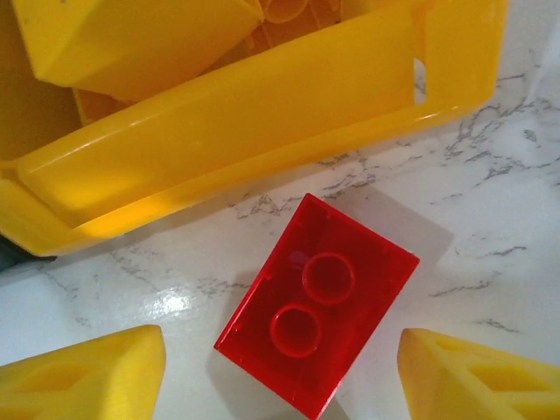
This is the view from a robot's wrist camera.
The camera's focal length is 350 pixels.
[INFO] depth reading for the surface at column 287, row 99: 7 centimetres
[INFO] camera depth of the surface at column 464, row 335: 10 centimetres
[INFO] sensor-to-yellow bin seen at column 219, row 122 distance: 8 centimetres
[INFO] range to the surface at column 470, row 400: 6 centimetres
